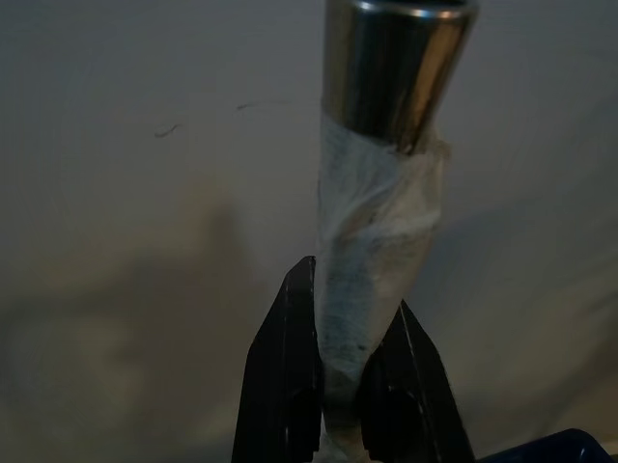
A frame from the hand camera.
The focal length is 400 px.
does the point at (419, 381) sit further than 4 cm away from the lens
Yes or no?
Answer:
yes
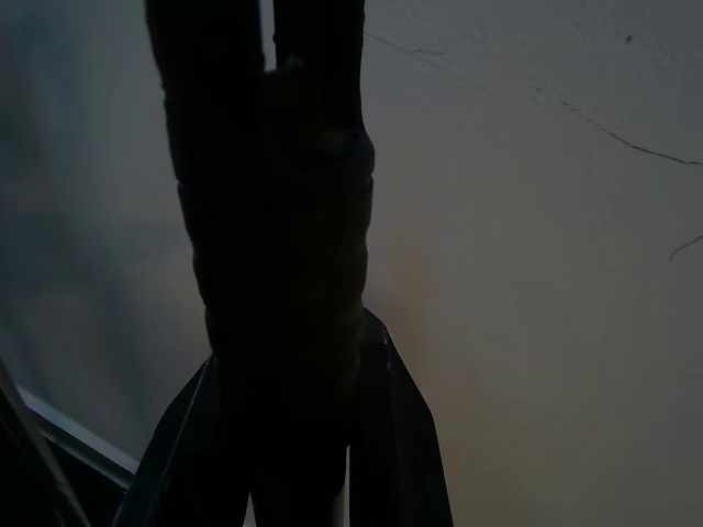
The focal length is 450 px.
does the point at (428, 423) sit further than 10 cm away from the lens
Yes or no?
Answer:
no
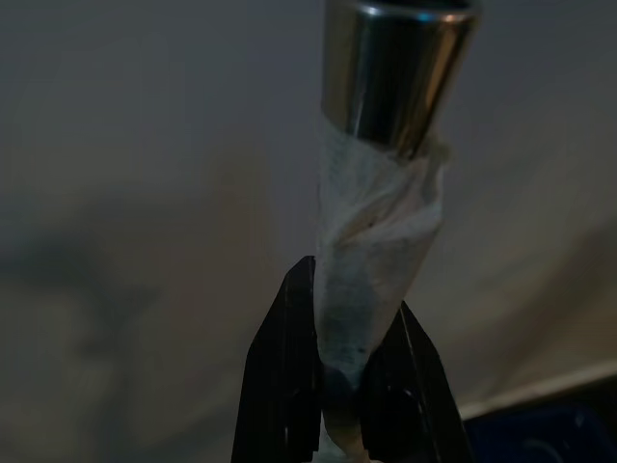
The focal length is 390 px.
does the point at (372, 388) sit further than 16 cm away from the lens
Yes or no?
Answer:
no
